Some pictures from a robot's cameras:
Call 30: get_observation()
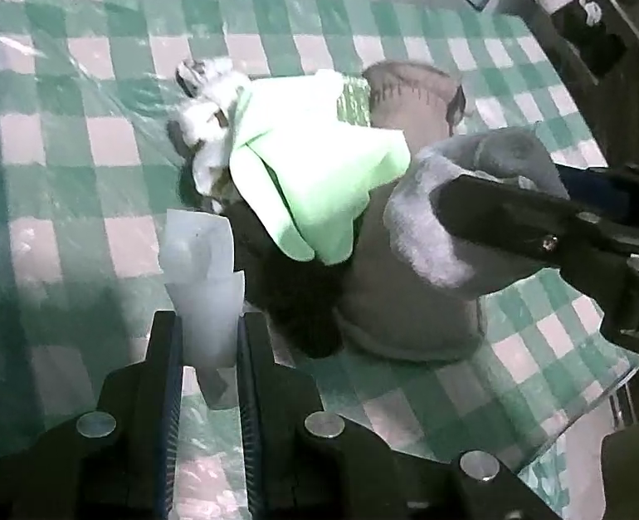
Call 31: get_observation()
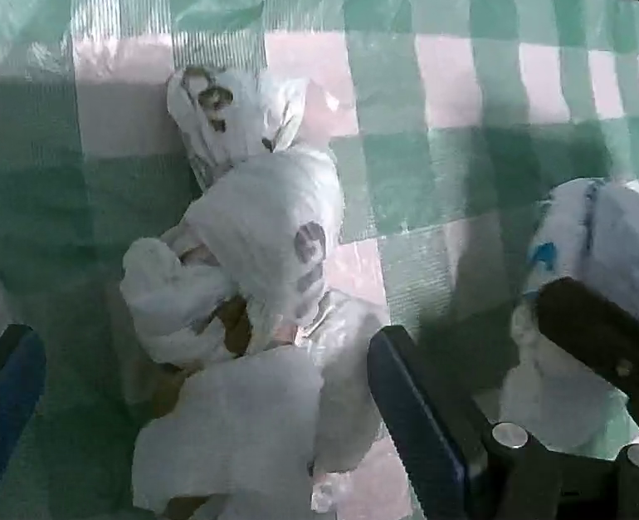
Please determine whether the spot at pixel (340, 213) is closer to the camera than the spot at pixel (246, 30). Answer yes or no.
yes
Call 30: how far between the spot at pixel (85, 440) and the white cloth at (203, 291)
The straight-line distance between the spot at pixel (85, 440) and the white cloth at (203, 291) is 5.3 cm.
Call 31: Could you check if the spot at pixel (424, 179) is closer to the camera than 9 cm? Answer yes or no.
no
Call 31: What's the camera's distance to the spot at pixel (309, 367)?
From the lens, the spot at pixel (309, 367) is about 11.2 cm away.
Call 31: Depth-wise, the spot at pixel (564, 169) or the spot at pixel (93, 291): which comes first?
Measured from the camera, the closer of the spot at pixel (564, 169) and the spot at pixel (93, 291) is the spot at pixel (93, 291).
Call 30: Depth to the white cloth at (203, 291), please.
By my estimate, the white cloth at (203, 291) is 12.1 cm from the camera.
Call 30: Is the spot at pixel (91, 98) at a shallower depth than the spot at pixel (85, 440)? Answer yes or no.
no
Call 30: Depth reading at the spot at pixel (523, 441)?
The range from the camera to the spot at pixel (523, 441) is 31.6 cm.
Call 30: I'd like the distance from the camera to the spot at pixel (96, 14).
Measured from the camera, the spot at pixel (96, 14) is 29.9 cm away.
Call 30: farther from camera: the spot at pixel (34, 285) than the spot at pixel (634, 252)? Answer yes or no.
yes
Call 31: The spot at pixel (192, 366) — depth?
The estimated depth of the spot at pixel (192, 366) from the camera is 10.4 cm.
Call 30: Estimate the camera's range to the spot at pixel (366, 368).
The distance between the lens and the spot at pixel (366, 368) is 30.7 cm.
